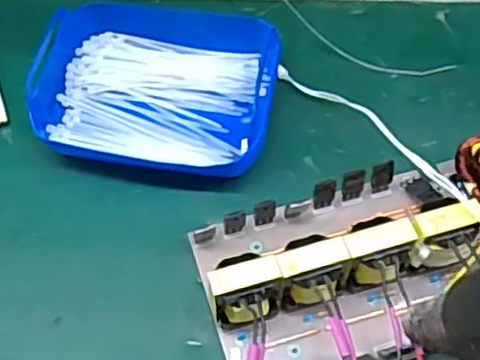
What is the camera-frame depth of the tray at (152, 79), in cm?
54.2
